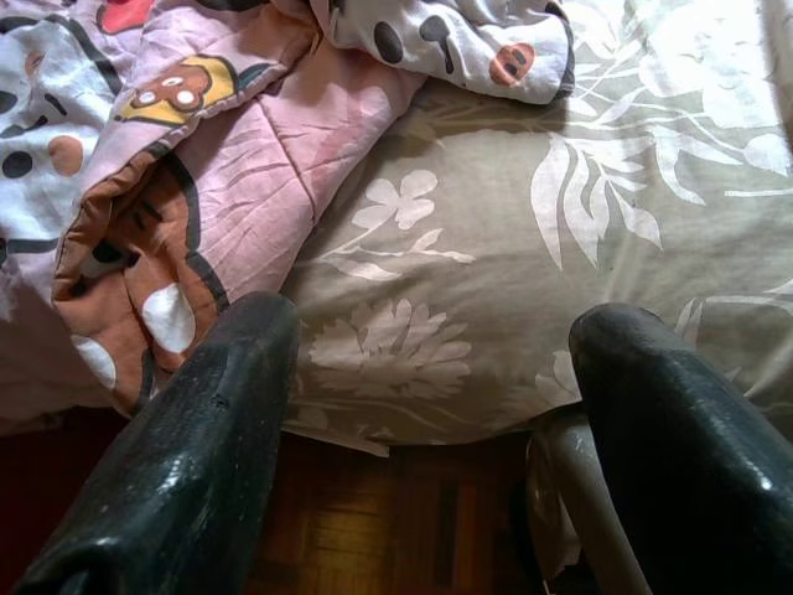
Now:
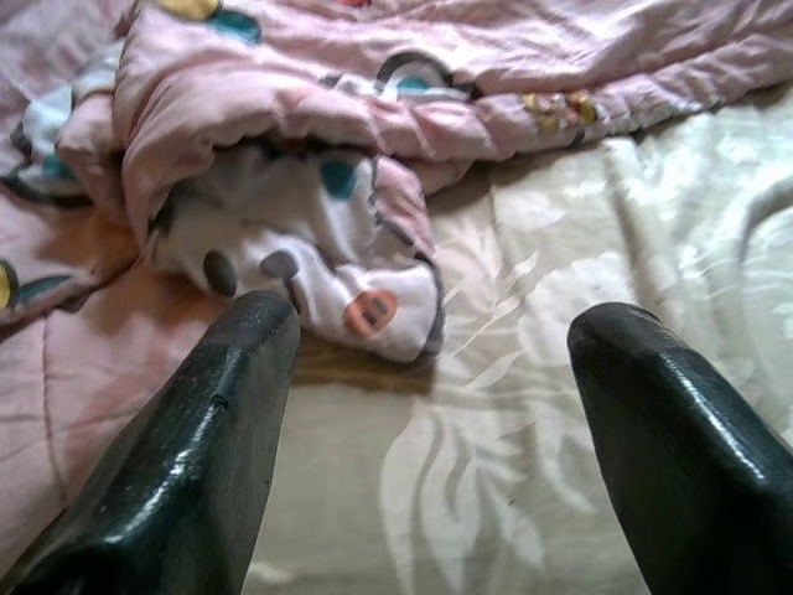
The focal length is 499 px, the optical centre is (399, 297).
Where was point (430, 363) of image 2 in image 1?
[563, 105]
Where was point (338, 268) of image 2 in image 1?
[480, 28]
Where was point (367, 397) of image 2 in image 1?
[512, 136]
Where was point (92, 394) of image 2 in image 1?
[316, 146]
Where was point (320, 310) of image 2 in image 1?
[470, 66]
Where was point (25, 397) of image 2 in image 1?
[271, 153]
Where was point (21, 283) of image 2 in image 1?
[238, 73]
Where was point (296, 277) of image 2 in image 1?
[449, 37]
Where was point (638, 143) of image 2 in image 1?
out of view
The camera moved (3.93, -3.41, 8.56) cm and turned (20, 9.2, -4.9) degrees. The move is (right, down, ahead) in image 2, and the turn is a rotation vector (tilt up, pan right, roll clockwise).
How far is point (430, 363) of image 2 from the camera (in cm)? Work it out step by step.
Same point in image 1: (563, 105)
Lens distortion: small
With the camera's turn undone = (563, 105) rotated by (-20, -9.2, 4.9) degrees = (477, 301)
Parallax in y = 301 − 363 = -62 px
Pixels from centre = 301 − 297 = 4 px
Depth = (focal length × move down − pixels from centre × move ahead) / parallax = (499 × (-3.41) − 4 × 8.56) / (-62) = (-1701.59 − 34.24) / (-62) = -1735.83 / (-62) = 28.0 cm
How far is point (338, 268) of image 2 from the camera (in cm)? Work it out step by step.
Same point in image 1: (480, 28)
Lens distortion: small
With the camera's turn undone = (480, 28) rotated by (-20, -9.2, 4.9) degrees = (407, 230)
Parallax in x = 407 − 338 = 69 px
Pixels from centre = 407 − 399 = 8 px
Depth = (focal length × move right − pixels from centre × move ahead) / parallax = (499 × 3.93 − 8 × 8.56) / 69 = (1961.07 − 68.48) / 69 = 1892.59 / 69 = 27.4 cm
